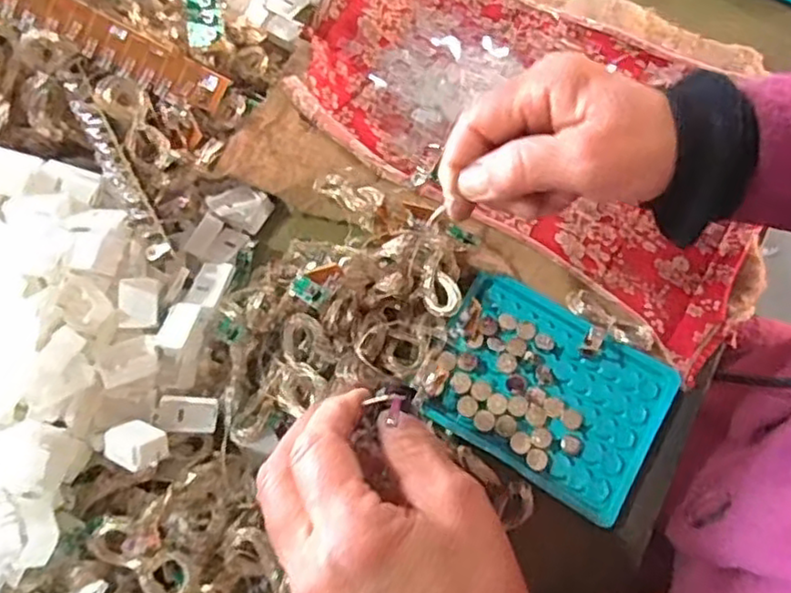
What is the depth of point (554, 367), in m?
0.362
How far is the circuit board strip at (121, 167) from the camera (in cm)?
35.3
